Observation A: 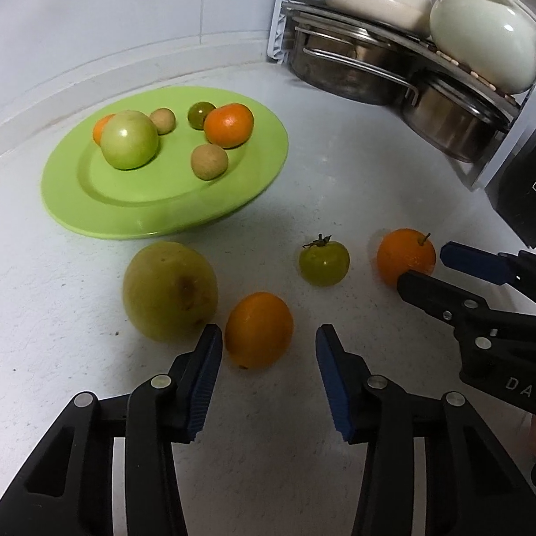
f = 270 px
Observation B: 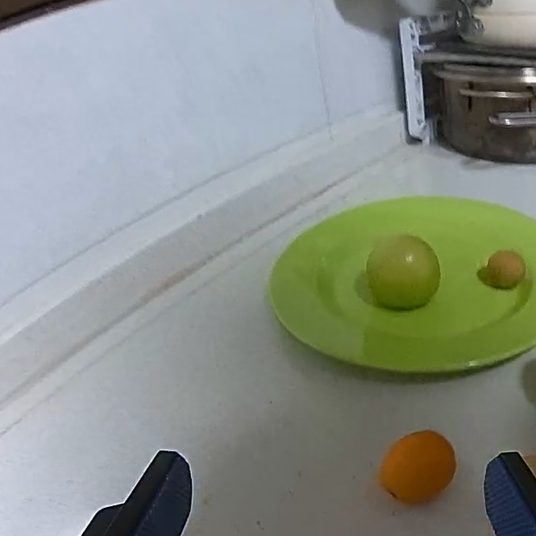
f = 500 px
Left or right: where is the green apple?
Right.
